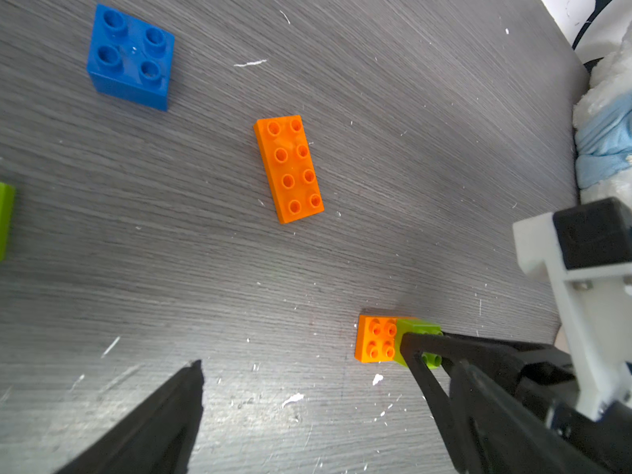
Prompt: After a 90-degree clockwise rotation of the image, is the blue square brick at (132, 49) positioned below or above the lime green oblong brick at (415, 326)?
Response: Above.

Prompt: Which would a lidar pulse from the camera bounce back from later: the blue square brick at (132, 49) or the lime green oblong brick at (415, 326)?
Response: The lime green oblong brick.

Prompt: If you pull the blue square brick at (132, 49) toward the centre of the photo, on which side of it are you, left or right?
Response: Right.

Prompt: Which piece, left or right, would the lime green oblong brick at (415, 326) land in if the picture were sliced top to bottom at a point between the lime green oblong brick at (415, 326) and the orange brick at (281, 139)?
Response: Right.

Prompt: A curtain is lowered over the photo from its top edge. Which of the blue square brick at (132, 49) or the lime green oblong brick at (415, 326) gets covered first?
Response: The blue square brick.

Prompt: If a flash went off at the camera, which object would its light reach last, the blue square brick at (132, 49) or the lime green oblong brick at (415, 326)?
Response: The lime green oblong brick.

